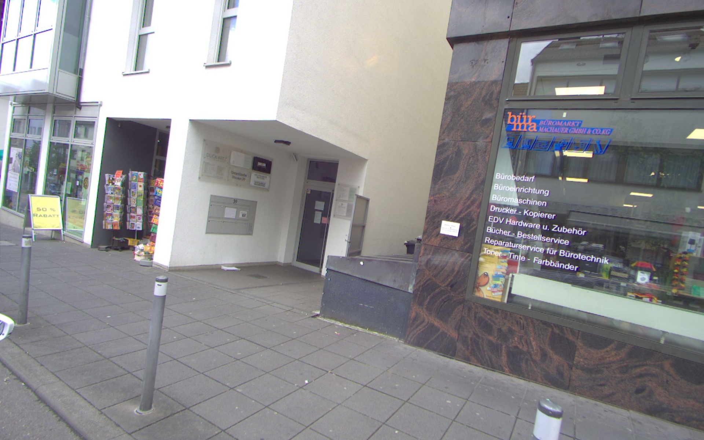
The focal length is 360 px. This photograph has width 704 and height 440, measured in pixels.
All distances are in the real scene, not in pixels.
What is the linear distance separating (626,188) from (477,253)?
1043cm

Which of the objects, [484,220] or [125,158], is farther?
[125,158]

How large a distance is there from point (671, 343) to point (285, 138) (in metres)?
6.51

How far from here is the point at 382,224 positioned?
9.56 metres

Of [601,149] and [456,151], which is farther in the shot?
[456,151]

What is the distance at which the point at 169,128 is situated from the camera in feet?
28.9

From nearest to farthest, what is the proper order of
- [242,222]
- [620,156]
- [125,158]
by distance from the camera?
[620,156] → [242,222] → [125,158]

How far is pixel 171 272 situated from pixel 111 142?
398 cm

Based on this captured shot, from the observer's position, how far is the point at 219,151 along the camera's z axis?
770cm

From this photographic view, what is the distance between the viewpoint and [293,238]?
985cm

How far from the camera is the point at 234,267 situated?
8.46m

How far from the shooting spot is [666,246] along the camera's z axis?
5.19m

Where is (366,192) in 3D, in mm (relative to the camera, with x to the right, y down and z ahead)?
(316, -850, 8578)

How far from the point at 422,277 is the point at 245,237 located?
218 inches

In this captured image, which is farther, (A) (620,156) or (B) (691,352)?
(A) (620,156)

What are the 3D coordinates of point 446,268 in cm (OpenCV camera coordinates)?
(107, 42, 415)

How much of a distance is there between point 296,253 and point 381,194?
2796mm

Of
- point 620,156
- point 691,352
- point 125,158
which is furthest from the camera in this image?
point 125,158

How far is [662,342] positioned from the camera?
134 inches

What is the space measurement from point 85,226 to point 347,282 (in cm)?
774

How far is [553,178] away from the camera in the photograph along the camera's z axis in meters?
8.77

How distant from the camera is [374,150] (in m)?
8.58

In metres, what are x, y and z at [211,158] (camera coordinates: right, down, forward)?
(-2.97, -1.44, 7.58)
